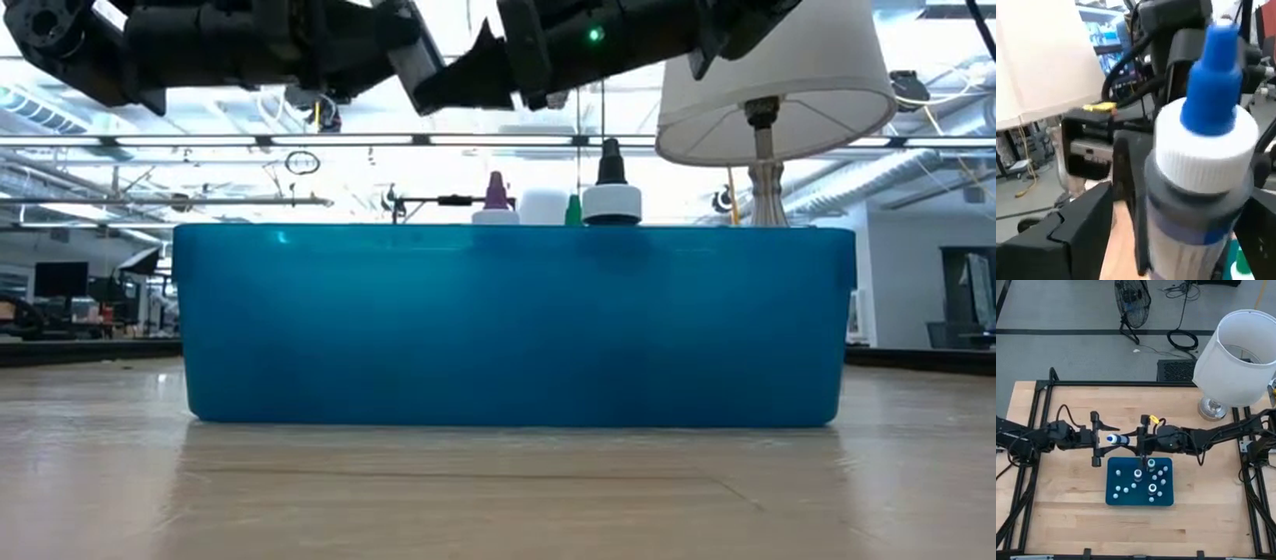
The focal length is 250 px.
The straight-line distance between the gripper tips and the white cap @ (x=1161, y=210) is 37 millimeters.
